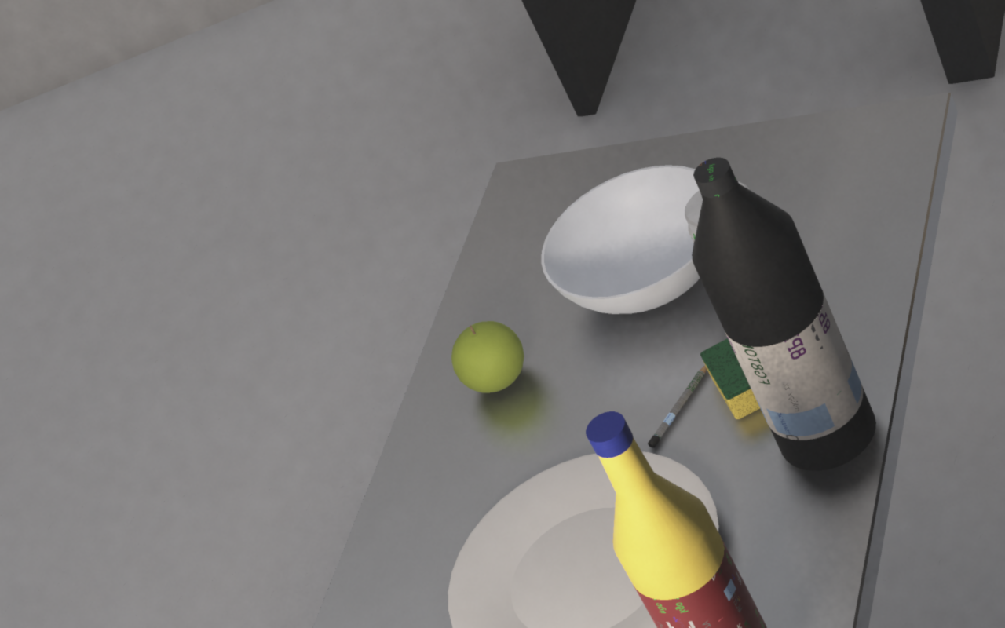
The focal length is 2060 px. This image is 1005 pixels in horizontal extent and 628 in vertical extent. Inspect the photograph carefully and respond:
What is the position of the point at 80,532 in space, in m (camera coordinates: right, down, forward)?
(-0.647, 0.335, 3.167)

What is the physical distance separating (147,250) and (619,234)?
68.73 inches

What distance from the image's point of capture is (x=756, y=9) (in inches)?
136.40

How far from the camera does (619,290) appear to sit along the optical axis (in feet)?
6.79

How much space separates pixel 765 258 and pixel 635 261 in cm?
45.8

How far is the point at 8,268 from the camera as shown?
12.600 feet

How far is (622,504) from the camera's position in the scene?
1.51 m

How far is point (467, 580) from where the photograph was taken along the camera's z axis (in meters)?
1.84

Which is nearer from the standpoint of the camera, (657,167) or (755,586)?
(755,586)

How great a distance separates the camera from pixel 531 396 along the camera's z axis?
2.01 m

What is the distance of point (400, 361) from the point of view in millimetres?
3156

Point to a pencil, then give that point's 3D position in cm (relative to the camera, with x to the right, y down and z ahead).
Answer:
(677, 407), at (16.1, 8.7, 190.8)

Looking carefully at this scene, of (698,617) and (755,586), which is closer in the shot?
(698,617)

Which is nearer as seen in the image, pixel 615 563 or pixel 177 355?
pixel 615 563

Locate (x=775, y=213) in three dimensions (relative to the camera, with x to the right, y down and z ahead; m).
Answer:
(0.219, -0.080, 1.656)

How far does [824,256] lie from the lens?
6.527ft

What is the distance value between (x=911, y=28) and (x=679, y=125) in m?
0.39

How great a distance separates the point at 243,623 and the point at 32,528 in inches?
20.68
